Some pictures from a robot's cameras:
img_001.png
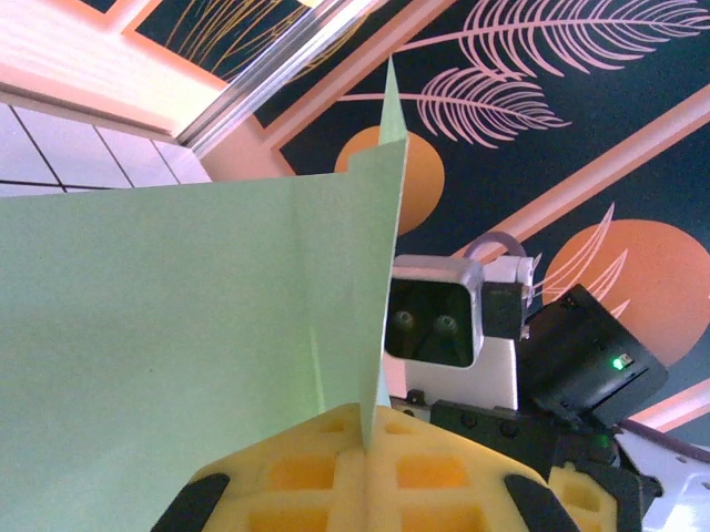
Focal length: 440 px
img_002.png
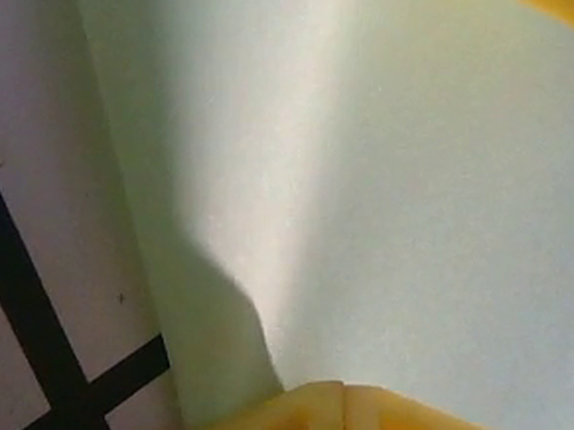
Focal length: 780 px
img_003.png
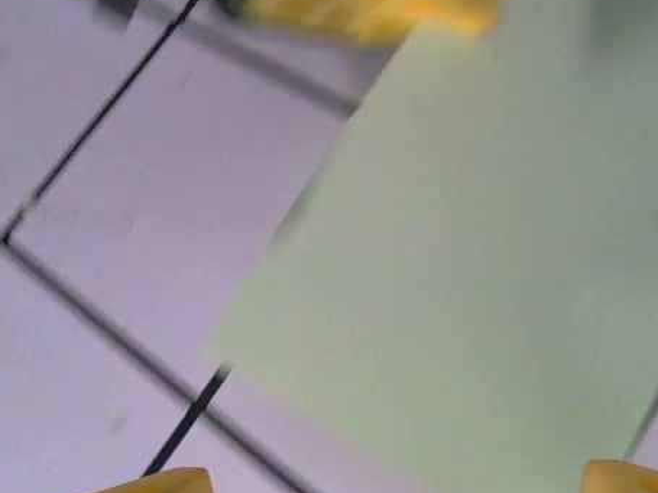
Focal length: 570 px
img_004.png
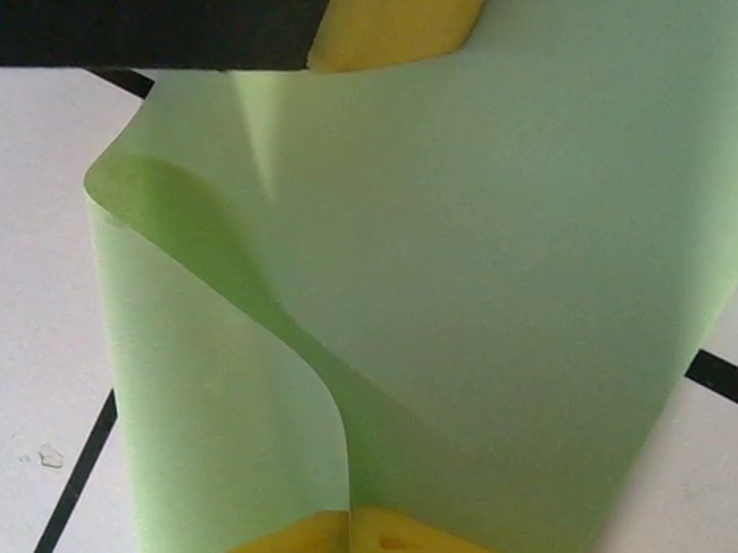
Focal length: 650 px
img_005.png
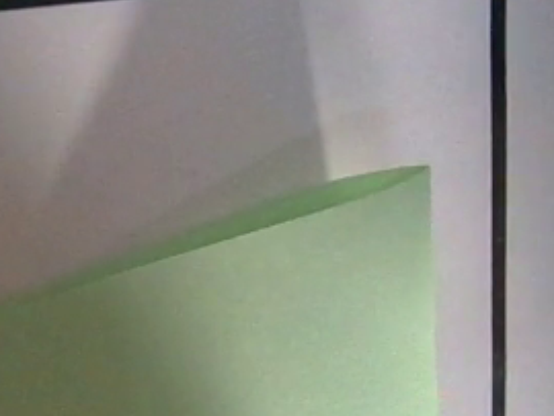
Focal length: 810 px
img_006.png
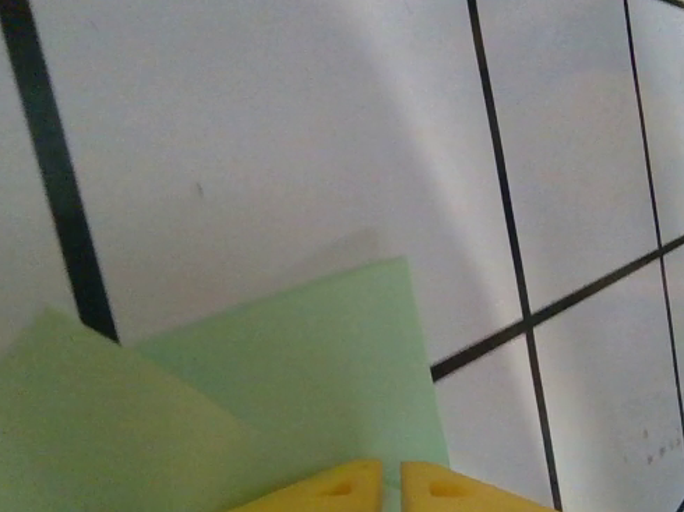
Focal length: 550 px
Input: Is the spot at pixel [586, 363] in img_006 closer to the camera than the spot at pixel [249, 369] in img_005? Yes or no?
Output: No
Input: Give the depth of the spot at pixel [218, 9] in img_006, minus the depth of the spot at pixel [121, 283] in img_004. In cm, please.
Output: -2.7
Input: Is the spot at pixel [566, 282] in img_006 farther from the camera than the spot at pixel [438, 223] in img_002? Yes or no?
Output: Yes
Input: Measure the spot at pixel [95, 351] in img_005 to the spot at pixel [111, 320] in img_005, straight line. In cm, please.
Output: 0.4
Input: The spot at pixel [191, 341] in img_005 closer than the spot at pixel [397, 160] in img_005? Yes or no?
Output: Yes
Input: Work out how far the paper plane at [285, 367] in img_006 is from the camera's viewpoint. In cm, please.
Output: 8.8
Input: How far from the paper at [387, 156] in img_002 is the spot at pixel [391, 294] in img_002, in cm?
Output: 1.8
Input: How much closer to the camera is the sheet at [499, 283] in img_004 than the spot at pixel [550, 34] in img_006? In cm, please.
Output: 6.8
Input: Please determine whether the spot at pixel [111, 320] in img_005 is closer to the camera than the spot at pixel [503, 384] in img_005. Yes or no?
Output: Yes
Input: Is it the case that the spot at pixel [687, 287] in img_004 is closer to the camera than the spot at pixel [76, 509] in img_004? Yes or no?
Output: Yes
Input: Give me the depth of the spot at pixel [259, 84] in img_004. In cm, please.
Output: 11.1
